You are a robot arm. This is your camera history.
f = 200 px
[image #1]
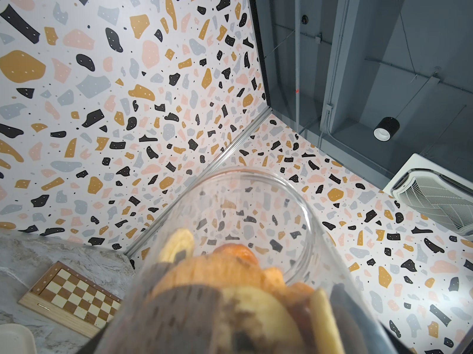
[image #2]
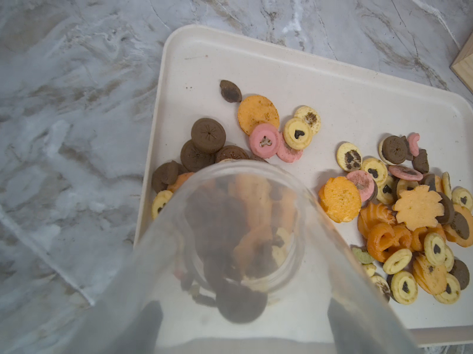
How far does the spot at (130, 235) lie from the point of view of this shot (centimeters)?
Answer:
In this image, the depth of the spot at (130, 235) is roughly 16.2 cm.
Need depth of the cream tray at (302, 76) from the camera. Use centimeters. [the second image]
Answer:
The picture puts the cream tray at (302, 76) at a depth of 21.6 cm.
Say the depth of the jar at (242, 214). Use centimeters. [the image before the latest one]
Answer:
The depth of the jar at (242, 214) is 12.3 cm.
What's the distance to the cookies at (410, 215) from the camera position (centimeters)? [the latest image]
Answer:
Seen from the camera, the cookies at (410, 215) lie at a depth of 18.7 cm.
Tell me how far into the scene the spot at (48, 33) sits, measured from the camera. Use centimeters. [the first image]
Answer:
By my estimate, the spot at (48, 33) is 43.4 cm from the camera.
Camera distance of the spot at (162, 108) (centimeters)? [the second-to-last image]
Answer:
By my estimate, the spot at (162, 108) is 66.6 cm from the camera.
